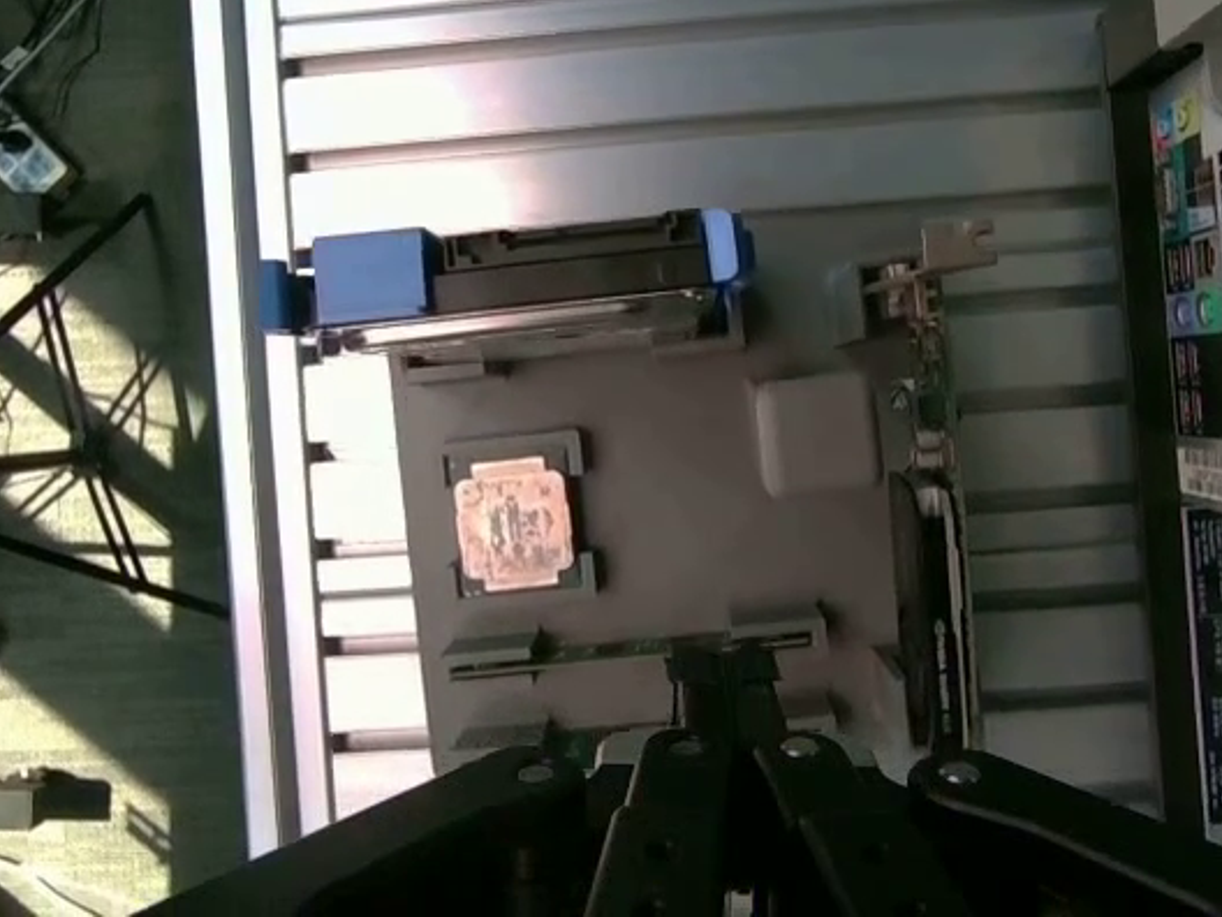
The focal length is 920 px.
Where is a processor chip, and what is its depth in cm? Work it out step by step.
Location: (514, 529)
Endpoints: (507, 462), (520, 588)
Size in the image = √((520 − 507)² + (588 − 462)²) = 127 px
Real size ≈ 4.9 cm
Depth = focal length × real size / size in the image = 920 × 4.9 / 127 = 35.5 cm
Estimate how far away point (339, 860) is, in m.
0.08
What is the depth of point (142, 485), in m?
1.22
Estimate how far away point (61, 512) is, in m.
1.23
